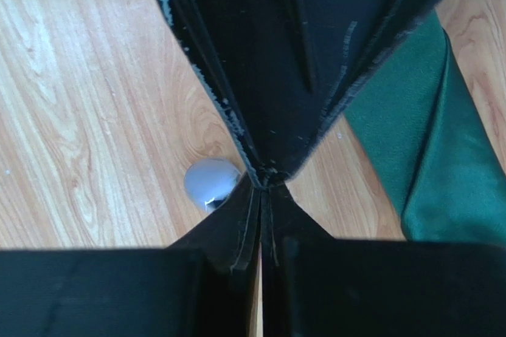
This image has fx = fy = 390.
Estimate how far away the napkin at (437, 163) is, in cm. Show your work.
Actual size ≈ 8.0 cm
Endpoints: (383, 187), (489, 142)
Size in the image = √((489 - 383)² + (187 - 142)²) = 115 px
Distance from the camera = focal length · actual size / size in the image = 390 · 8.0 / 115 = 27.1 cm
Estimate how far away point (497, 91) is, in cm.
28.3
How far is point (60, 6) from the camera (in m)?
0.24
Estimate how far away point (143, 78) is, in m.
0.25
